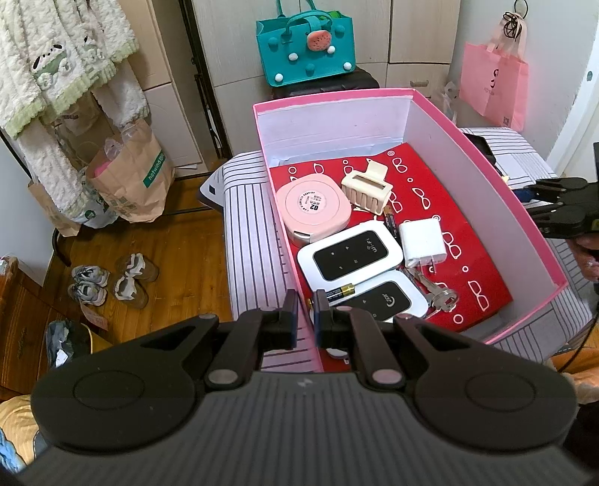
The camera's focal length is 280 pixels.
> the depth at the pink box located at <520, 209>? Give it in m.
about 0.190 m
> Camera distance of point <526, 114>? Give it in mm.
about 682 mm
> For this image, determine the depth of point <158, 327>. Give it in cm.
about 93.5 cm
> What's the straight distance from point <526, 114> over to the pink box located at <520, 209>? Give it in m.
about 0.868 m
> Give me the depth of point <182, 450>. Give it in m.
about 0.035 m
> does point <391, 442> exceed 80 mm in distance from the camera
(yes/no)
no
